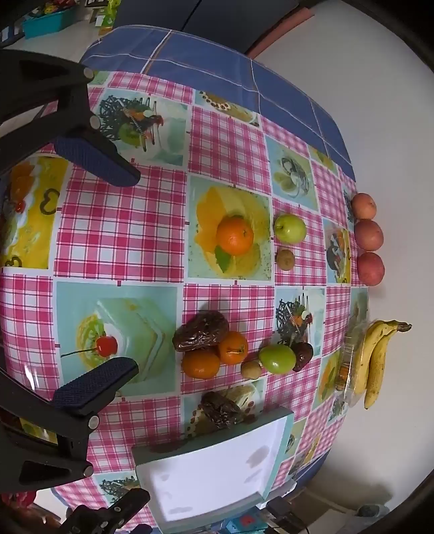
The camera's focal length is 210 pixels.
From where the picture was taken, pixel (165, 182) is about 196 millimetres away.
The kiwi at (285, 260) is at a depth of 233 millimetres.
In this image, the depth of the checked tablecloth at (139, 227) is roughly 182 millimetres.
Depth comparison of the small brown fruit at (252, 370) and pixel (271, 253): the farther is pixel (271, 253).
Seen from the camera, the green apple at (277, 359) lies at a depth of 210 millimetres.
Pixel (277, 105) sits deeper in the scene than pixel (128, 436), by 137 millimetres.
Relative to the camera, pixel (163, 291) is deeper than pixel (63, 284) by 39 millimetres.
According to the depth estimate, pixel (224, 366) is 212 millimetres from the camera.
